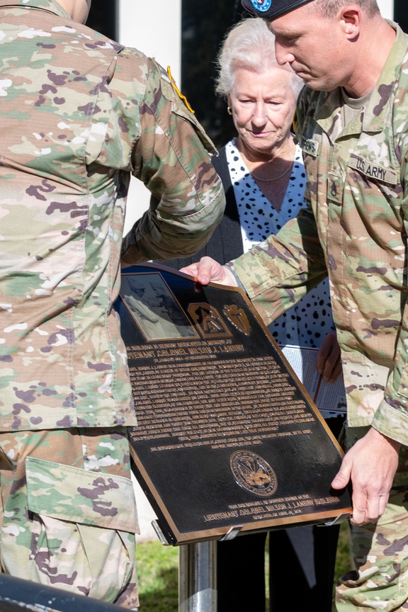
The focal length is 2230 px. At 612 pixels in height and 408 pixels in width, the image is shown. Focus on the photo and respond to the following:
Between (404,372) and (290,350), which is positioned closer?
(404,372)

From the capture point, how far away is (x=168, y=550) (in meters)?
12.5

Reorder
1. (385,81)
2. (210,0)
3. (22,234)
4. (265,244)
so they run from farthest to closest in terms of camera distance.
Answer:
(210,0) → (265,244) → (385,81) → (22,234)

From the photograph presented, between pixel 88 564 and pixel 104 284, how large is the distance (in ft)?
2.06

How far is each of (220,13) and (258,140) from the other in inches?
222

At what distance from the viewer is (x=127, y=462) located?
5.06 metres

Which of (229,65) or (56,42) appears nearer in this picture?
(56,42)

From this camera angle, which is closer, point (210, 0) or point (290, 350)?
point (290, 350)

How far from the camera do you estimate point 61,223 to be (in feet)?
15.5

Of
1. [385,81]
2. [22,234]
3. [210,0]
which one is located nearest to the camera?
[22,234]

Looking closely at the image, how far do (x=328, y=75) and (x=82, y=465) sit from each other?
1.26 m

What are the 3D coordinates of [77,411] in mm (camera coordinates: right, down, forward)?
(-269, 224, 4764)

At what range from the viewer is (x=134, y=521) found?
4.98 m

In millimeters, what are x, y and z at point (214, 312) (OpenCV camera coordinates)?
(30, 16, 6009)

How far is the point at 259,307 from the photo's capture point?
6.55m

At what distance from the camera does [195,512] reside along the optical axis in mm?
4979

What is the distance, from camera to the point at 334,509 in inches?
212

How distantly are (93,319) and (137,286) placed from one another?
872 millimetres

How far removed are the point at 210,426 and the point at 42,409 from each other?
79cm

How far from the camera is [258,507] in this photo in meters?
5.13

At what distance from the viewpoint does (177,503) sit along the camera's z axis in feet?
16.3

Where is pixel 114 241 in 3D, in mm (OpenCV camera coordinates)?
(-202, -146, 5049)

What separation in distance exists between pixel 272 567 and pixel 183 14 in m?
5.81
